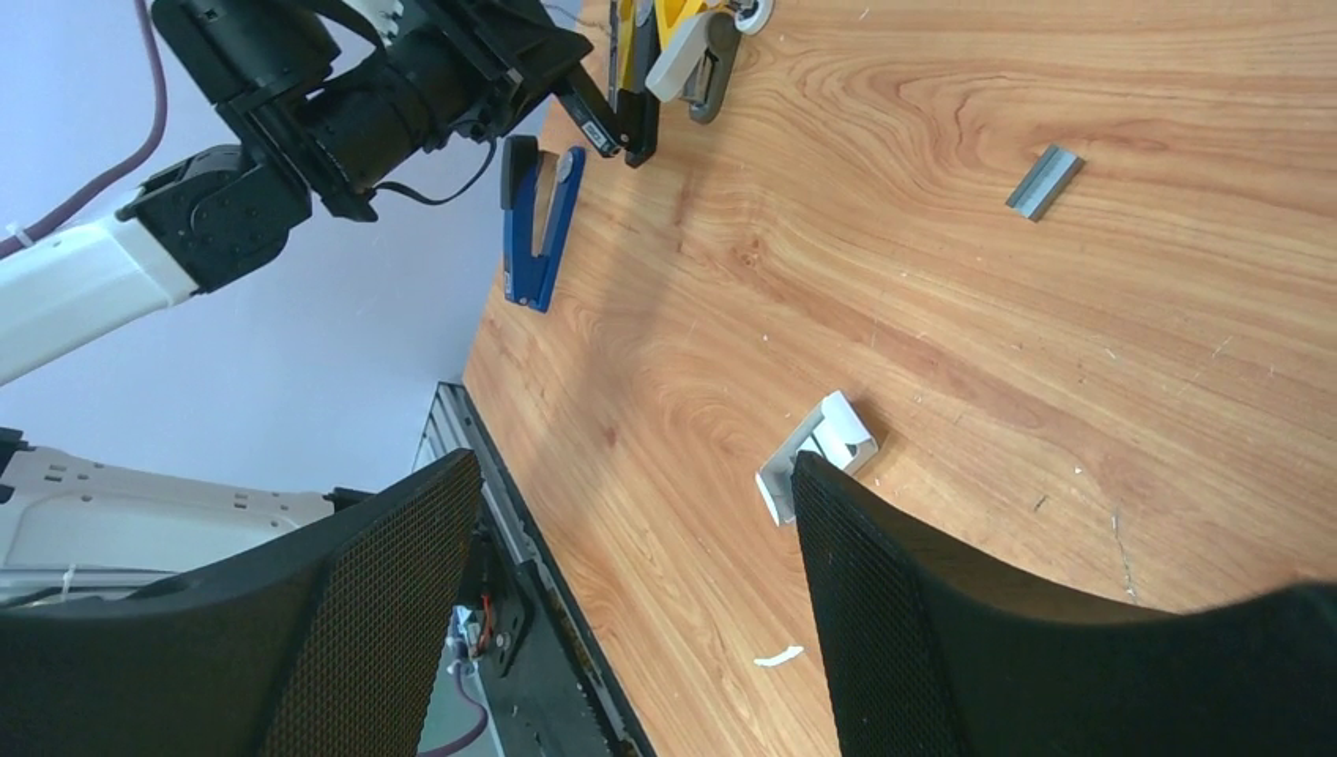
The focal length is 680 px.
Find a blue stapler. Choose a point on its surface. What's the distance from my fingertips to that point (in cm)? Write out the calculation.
Where the fingertips would meet: at (635, 464), depth ≈ 14.9 cm
Blue stapler: at (541, 177), depth ≈ 60.6 cm
Ahead = object depth - fingertip depth = 60.6 - 14.9 = 45.7 cm
Right of the fingertips ≈ -10.2 cm
Down from the fingertips ≈ -19.6 cm
Distance = √(ahead² + right² + down²) = √(45.7² + (-10.2)² + (-19.6)²) = 50.8 cm
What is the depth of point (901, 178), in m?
0.311
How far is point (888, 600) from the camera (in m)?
0.085
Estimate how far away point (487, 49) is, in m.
0.420
